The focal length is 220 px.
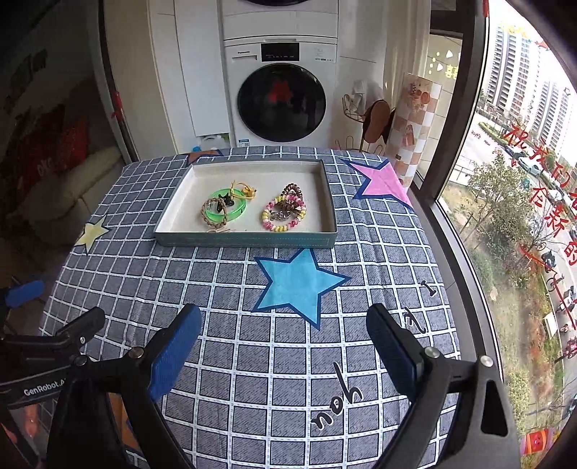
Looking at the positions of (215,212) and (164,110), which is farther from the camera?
(164,110)

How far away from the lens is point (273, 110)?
1095mm

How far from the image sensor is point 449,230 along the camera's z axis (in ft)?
2.84

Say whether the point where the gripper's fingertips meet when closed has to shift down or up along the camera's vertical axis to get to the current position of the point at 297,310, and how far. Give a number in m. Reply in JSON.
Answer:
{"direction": "down", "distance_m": 0.046}

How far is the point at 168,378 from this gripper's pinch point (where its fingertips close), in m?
0.08

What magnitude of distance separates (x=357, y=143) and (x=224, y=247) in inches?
51.29

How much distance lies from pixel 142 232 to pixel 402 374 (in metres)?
0.45

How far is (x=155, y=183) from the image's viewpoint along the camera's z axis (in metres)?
0.48

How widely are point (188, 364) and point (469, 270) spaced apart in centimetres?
106.0

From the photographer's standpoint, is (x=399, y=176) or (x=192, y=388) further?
(x=399, y=176)

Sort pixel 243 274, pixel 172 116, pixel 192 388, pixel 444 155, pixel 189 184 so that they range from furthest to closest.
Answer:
pixel 172 116 > pixel 444 155 > pixel 189 184 > pixel 243 274 > pixel 192 388

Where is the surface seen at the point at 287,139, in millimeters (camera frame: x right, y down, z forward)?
(32, -647, 1242)

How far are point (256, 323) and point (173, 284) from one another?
0.14 m

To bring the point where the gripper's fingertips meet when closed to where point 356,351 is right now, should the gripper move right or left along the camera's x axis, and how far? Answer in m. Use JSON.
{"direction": "right", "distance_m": 0.090}

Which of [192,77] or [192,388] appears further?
[192,77]

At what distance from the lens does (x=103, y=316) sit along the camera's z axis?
0.13 metres

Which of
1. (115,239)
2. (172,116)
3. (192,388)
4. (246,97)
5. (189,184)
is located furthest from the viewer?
(246,97)

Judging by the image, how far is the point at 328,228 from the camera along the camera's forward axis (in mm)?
363

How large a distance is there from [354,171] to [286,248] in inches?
10.80

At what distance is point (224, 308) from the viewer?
0.28 metres

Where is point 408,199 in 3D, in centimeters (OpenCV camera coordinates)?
(27.3, -10.2, 42.2)

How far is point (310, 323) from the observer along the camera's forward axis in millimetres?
269

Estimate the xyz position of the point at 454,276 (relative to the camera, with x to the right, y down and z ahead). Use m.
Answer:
(0.768, 0.133, 0.767)

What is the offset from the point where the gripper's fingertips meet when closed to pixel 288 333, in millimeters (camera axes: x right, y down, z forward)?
(6, 71, 133)

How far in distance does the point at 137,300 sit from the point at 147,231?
0.498 feet

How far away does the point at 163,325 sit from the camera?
263mm

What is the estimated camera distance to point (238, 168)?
1.529ft
